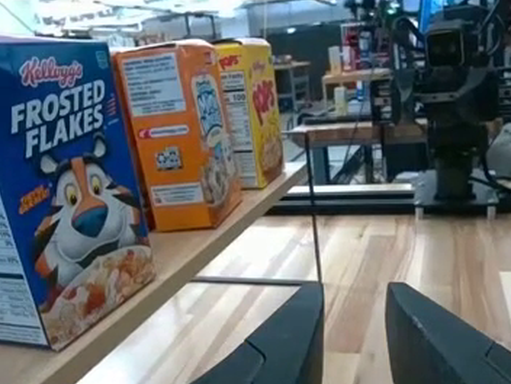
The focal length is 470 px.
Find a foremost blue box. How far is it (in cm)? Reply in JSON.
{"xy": [9, 104], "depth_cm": 17.5}
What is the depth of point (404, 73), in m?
0.573
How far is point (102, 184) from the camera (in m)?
0.221
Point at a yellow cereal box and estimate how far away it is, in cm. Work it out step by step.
Position in the image: (250, 95)
Endpoints: (241, 38), (265, 185)
Apparent size = sqrt((265 - 241)^2 + (185 - 38)^2) = 149 px
Physical size ≈ 12.5 cm
Distance = focal length * physical size / apparent size = 470 * 12.5 / 149 = 39.4 cm
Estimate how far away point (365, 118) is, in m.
1.958
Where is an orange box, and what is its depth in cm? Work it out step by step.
Position in the image: (170, 72)
Endpoints: (163, 44), (199, 227)
Apparent size = sqrt((199 - 163)^2 + (227 - 44)^2) = 187 px
Physical size ≈ 12.0 cm
Distance = focal length * physical size / apparent size = 470 * 12.0 / 187 = 30.2 cm
